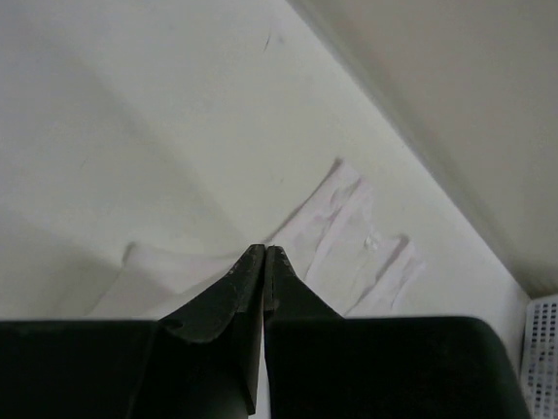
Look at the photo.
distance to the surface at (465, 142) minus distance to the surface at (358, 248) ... 80 millimeters
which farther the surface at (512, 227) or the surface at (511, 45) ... the surface at (512, 227)
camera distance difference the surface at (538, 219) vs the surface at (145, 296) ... 289 millimeters
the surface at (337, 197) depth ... 404 millimeters
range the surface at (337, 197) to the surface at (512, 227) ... 365 millimeters
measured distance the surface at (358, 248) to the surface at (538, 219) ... 329 millimeters
